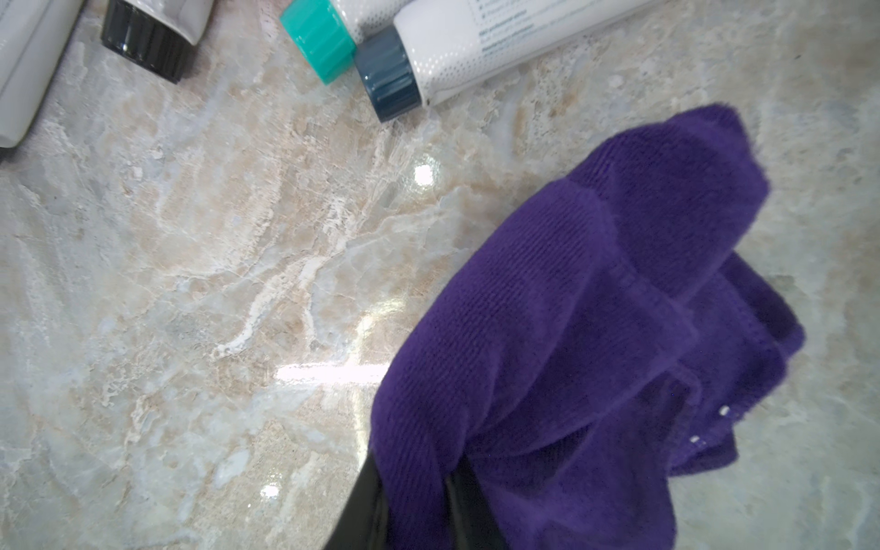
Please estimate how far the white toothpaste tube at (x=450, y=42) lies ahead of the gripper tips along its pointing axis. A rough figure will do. 3 inches
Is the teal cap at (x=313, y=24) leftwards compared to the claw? Yep
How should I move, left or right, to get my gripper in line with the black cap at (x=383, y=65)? Left
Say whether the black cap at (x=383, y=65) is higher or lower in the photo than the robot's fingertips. Higher
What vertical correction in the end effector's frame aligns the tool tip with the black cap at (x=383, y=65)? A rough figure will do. Up: 4 inches
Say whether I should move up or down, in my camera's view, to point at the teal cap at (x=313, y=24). Up
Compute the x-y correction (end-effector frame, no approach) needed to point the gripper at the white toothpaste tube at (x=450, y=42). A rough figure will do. Right: 0 inches, then up: 4 inches
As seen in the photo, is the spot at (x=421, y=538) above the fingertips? Nope
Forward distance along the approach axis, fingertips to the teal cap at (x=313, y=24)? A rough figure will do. 3 inches
